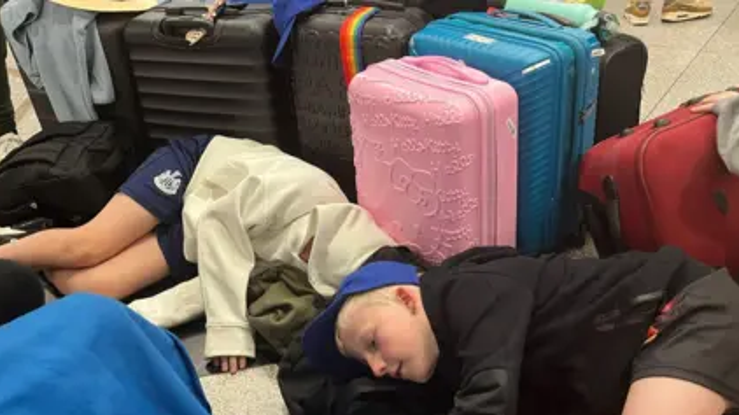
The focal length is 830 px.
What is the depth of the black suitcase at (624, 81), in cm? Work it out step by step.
Edge pixels: (620, 32), (606, 138)
True size ≈ 23.5 cm
Size in pixels = √((620 − 606)² + (138 − 32)²) = 107 px
Distance from the camera = focal length × true size ÷ size in pixels = 830 × 23.5 ÷ 107 = 182.3 cm
